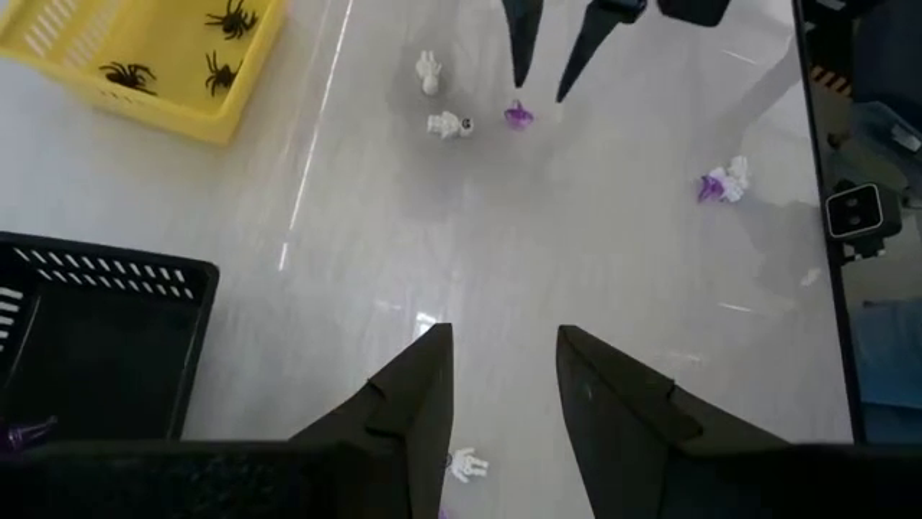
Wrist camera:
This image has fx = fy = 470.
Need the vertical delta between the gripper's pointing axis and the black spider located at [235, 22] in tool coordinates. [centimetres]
10.4 cm up
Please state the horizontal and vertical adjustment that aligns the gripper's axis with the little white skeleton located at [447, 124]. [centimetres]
2.4 cm left, 3.5 cm up
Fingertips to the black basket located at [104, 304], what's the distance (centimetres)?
around 25.8 cm
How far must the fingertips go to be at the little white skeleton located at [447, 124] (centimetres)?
around 26.7 cm
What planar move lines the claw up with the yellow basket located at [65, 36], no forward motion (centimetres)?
24.0 cm left, 8.7 cm up
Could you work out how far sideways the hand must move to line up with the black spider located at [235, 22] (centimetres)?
17.1 cm left
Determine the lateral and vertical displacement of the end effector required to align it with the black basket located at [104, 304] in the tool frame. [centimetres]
21.1 cm left, 5.4 cm down
